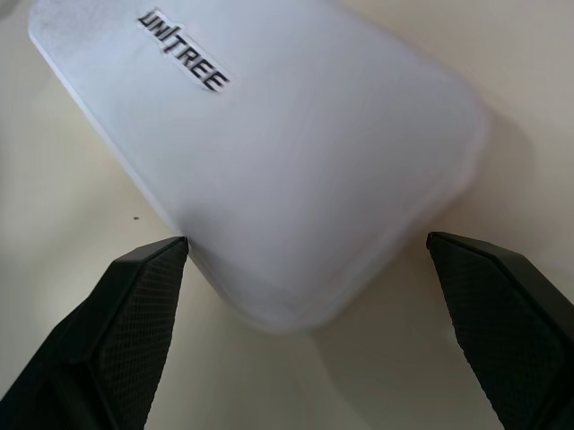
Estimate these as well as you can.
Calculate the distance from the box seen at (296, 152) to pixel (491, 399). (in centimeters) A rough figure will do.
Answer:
7 cm.
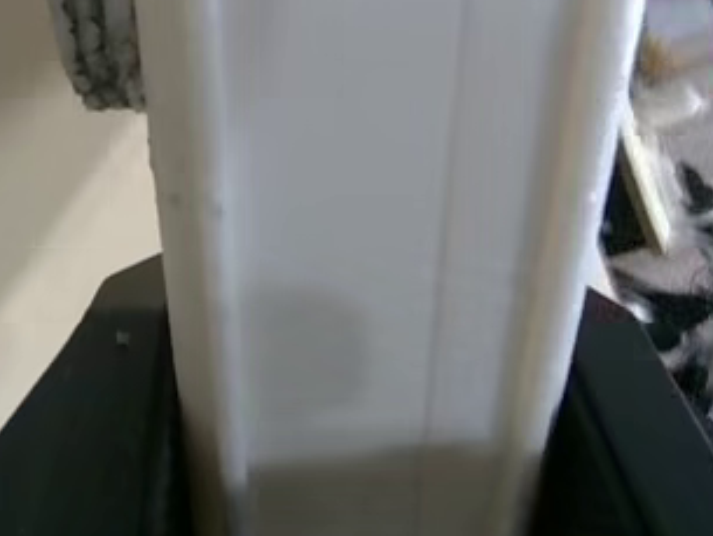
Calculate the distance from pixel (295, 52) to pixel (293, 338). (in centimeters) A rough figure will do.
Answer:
2 cm.
